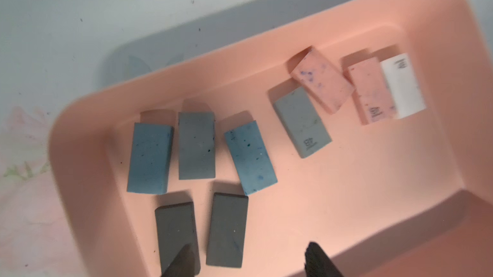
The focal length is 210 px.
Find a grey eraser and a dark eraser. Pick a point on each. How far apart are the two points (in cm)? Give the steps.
Grey eraser: at (294, 107), depth ~ 16.0 cm
Dark eraser: at (175, 217), depth ~ 14.7 cm
Gap in the image plane ~ 11.0 cm
Depth gap = 16.0 - 14.7 = 1.3 cm
Distance = sqrt(gap in the image plane**2 + depth gap**2) = sqrt(11.0**2 + 1.3**2) = 11.1 cm
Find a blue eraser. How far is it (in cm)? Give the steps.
Pixel: (243, 138)
Edge pixels: (234, 164), (267, 152)
Span in pixels = sqrt((267 - 234)**2 + (164 - 152)**2) = 35 px
True span ~ 2.5 cm
Distance from the camera = focal length * true span / span in pixels = 210 * 2.5 / 35 = 15.0 cm
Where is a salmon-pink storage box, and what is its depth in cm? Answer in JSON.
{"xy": [418, 199], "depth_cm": 17.2}
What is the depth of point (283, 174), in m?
0.163
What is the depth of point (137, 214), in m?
0.152
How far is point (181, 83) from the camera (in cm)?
14.2
